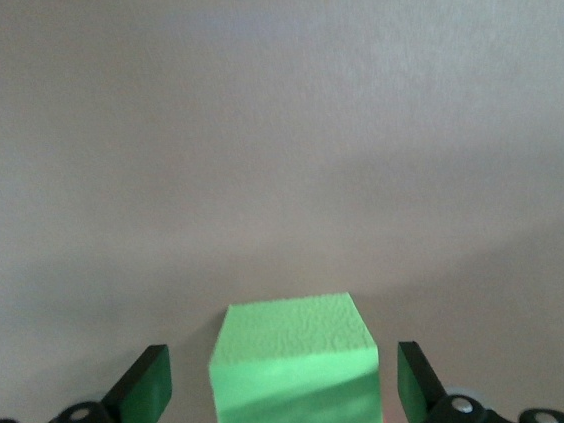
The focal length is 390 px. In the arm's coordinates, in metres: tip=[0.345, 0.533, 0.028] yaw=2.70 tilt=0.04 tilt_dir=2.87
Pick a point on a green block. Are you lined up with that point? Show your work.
Green block: at (293, 367)
Going straight down, the gripper lands at: (286, 348)
Gap right in the image ≈ 0.003 m
Gap up in the image ≈ 0.008 m (as if seen from straight overhead; perspective puts the point's pixel below the landing spot)
Image right, in the arm's axes = (cos(yaw), sin(yaw)) = (cos(2.70), sin(2.70)) = (-0.904, 0.427)
Image up, in the arm's axes = (-sin(yaw), cos(yaw)) = (-0.427, -0.904)
Move = gap right × image right + gap up × image up = 0.003 × (-0.904, 0.427) + 0.008 × (-0.427, -0.904) = (-0.006, -0.006) m
Target = tip + move = (0.345, 0.533) + (-0.006, -0.006) = (0.339, 0.527) m
Distance to move = √((-0.006)² + (-0.006)²) = 0.008 m
Lined up (within 0.02 m)? 0.008 < 0.02, so yes
